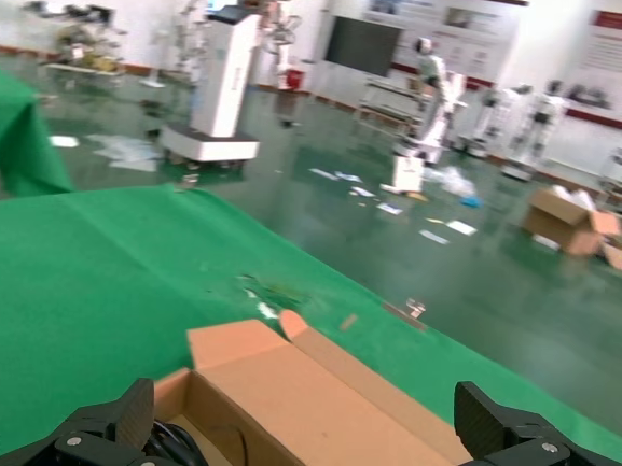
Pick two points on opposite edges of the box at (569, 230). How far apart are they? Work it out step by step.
Real size ≈ 37.6 cm
Edges: (562, 249), (579, 205)
Apparent size = √((579 − 562)² + (249 − 205)²) = 47 px
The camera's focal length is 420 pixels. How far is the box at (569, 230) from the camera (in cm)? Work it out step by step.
Depth = focal length × real size / apparent size = 420 × 37.6 / 47 = 336.0 cm
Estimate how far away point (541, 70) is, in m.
5.086
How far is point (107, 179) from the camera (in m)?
2.568
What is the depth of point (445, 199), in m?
3.953
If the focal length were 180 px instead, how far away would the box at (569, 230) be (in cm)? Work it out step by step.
Depth = focal length × real size / apparent size = 180 × 37.6 / 47 = 144.0 cm
